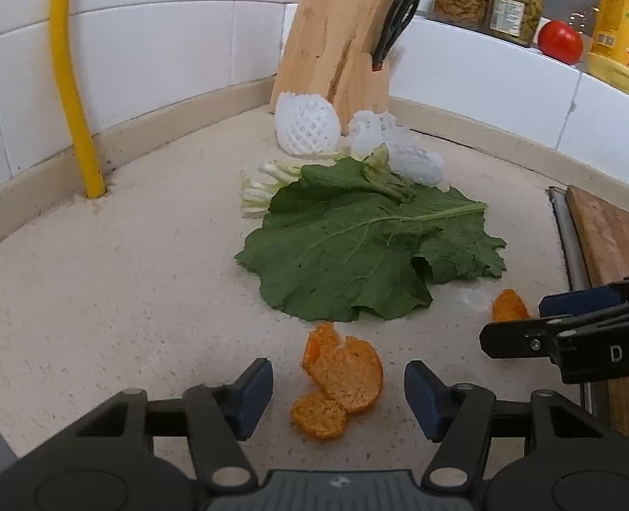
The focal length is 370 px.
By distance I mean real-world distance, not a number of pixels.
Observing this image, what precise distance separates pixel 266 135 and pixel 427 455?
386mm

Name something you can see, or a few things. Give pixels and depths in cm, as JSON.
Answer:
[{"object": "speckled table", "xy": [88, 314], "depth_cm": 18.7}, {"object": "wooden knife block", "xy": [336, 47], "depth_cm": 39.1}, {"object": "larger peel", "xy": [341, 379], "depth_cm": 14.8}]

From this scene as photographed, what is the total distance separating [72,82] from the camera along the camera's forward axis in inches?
9.54

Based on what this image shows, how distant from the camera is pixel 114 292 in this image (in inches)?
8.03

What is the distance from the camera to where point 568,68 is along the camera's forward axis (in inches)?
14.33

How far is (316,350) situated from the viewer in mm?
153

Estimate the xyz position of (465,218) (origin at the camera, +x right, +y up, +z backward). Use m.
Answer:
(0.133, 0.034, -0.308)

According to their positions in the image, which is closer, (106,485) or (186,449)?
(106,485)

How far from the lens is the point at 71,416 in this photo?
0.447ft

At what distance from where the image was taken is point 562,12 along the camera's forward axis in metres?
0.400

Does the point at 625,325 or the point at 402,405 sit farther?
the point at 402,405

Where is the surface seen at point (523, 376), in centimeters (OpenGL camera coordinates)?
(11.7, -6.7, -17.6)

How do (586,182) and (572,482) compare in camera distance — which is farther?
(586,182)

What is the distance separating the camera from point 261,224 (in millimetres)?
274

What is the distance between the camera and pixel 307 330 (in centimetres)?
19.5

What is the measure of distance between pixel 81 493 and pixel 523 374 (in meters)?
0.209

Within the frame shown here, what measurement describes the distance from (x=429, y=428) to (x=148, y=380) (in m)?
0.132

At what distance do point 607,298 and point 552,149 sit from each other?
1.150 ft
